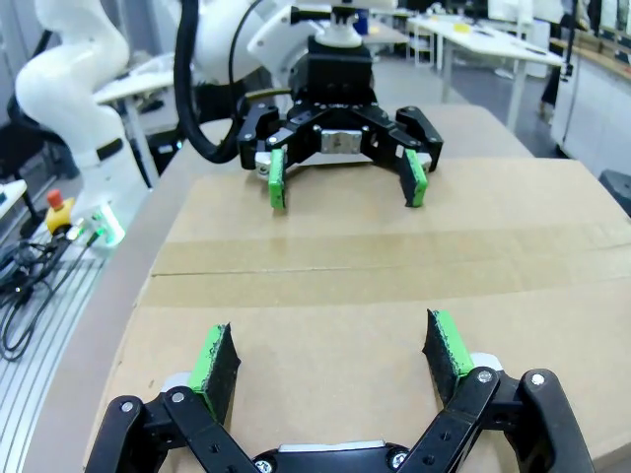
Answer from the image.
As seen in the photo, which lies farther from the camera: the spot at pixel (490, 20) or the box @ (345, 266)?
The spot at pixel (490, 20).
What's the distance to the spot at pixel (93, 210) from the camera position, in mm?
Roughly 569 millimeters.
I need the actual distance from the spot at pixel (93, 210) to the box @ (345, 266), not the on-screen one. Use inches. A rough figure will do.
Roughly 23 inches.
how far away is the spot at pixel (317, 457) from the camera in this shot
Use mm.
Roughly 77 millimeters.
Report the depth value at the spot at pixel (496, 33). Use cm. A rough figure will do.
Roughly 173 centimeters.
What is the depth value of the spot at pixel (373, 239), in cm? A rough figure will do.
Roughly 19 centimeters.
